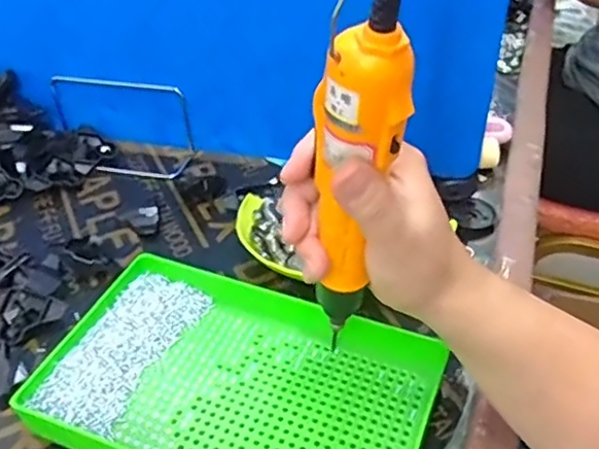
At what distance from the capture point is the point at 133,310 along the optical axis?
0.460 metres

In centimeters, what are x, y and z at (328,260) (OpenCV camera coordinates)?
(1.6, 2.0, 34.6)

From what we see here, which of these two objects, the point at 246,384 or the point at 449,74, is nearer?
the point at 246,384

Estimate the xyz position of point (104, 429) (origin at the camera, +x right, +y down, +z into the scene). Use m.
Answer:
(-0.124, 0.131, 0.397)

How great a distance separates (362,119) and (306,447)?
0.221 metres

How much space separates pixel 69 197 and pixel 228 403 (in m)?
0.302

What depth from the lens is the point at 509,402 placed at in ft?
1.165

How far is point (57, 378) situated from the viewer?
412 millimetres

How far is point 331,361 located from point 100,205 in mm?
294

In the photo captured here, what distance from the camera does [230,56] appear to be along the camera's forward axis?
1.960ft

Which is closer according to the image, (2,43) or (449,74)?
(449,74)

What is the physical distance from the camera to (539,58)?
77.4cm

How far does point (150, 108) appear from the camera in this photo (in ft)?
2.079

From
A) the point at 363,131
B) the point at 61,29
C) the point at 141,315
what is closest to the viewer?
the point at 363,131

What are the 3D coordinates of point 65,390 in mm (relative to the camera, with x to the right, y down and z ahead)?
(-153, 109, 407)

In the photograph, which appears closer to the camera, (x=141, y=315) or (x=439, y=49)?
(x=141, y=315)

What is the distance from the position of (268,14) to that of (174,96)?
0.422 feet

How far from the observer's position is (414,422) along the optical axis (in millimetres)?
400

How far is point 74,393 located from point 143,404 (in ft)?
0.147

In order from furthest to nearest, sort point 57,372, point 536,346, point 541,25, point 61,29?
point 541,25, point 61,29, point 57,372, point 536,346

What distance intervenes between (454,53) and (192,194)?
272 millimetres

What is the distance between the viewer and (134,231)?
0.566 m

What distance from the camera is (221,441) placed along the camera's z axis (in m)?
0.394
